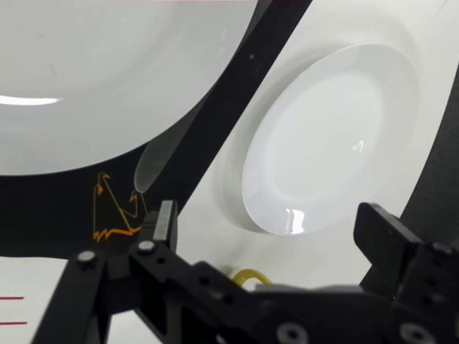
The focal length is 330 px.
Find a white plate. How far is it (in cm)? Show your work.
Position in the image: (333, 133)
Edges: (263, 229), (399, 52)
Span in pixels = sqrt((399 - 263)^2 + (229 - 52)^2) = 223 px
Actual span: about 18.7 cm
Distance from the camera = focal length * actual span / span in pixels = 330 * 18.7 / 223 = 27.7 cm
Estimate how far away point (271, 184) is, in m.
0.304
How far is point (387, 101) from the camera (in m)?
0.306
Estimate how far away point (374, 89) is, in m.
0.291
